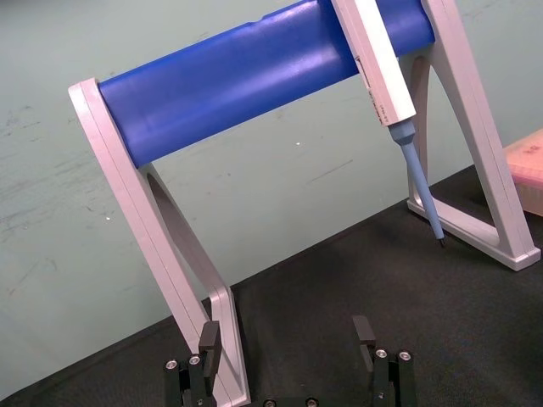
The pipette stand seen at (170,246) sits 0.264 meters from the camera.
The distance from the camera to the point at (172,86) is 0.259 meters.
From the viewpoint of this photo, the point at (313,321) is 0.320 meters away.
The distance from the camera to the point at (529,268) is 0.274 meters.
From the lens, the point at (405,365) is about 0.133 meters away.
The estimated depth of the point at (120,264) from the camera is 0.672 meters.
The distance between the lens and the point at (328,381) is 0.255 meters.
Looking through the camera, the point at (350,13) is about 0.235 meters away.
